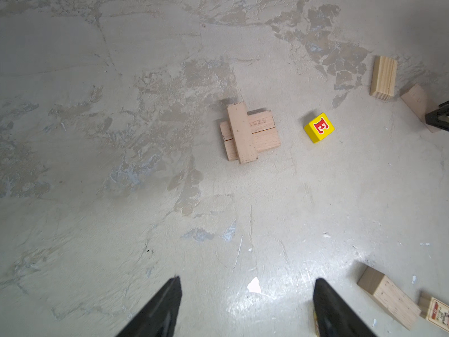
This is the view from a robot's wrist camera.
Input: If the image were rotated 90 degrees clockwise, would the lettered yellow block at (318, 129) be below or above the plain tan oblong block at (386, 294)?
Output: above
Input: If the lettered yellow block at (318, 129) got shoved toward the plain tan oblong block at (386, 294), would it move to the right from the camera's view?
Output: yes
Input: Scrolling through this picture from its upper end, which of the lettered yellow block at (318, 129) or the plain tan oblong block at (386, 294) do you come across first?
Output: the lettered yellow block
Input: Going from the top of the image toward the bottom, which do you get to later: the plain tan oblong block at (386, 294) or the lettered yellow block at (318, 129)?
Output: the plain tan oblong block
